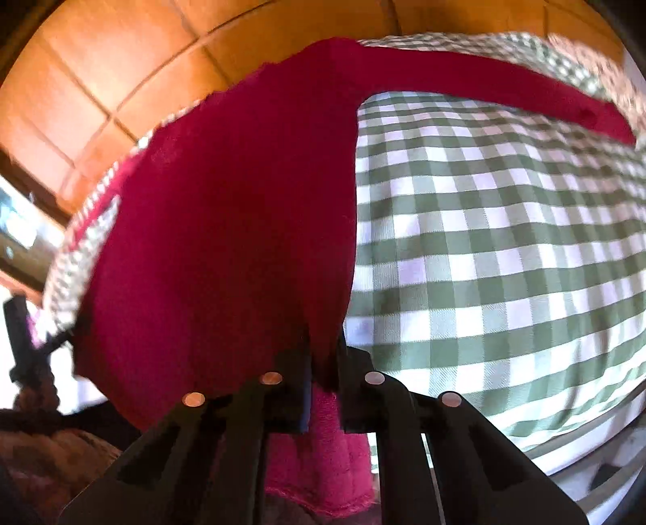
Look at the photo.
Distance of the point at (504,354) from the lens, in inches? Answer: 3.7in
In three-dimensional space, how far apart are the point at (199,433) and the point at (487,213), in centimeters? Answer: 17.2cm
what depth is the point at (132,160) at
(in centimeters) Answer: 36.6cm
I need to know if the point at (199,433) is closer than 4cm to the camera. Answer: no
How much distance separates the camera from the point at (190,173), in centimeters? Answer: 23.0cm
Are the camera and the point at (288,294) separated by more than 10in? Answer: no
